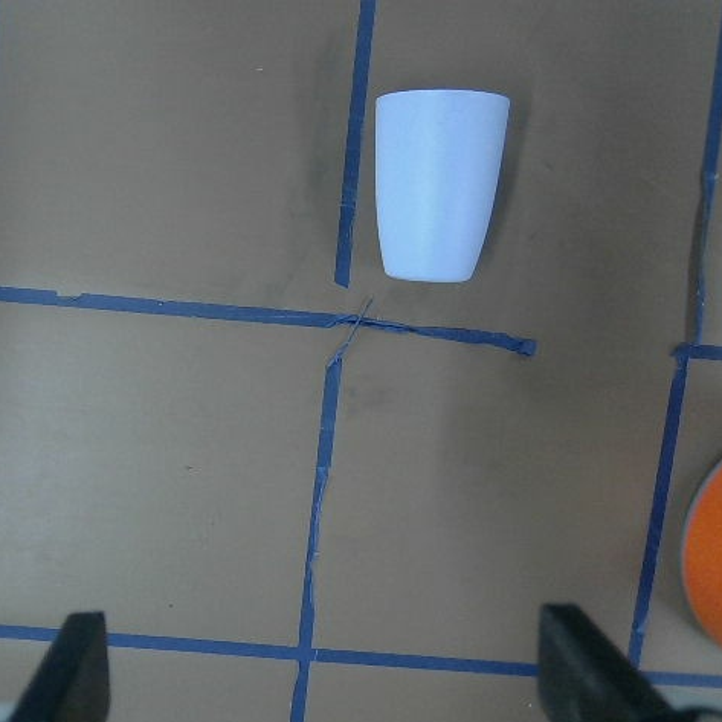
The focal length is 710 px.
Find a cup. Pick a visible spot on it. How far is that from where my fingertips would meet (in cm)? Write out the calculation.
Where the fingertips would meet: at (318, 624), depth ~ 16.0 cm
Cup: at (437, 136), depth ~ 39.8 cm
Forward = object depth - fingertip depth = 39.8 - 16.0 = 23.8 cm
Right of the fingertips ~ 8.5 cm
Down from the fingertips ~ -18.8 cm
Straight-line distance = sqrt(forward**2 + right**2 + down**2) = sqrt(23.8**2 + 8.5**2 + (-18.8)**2) = 31.5 cm
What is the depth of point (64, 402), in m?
0.482
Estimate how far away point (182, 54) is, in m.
0.456
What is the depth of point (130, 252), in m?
0.470
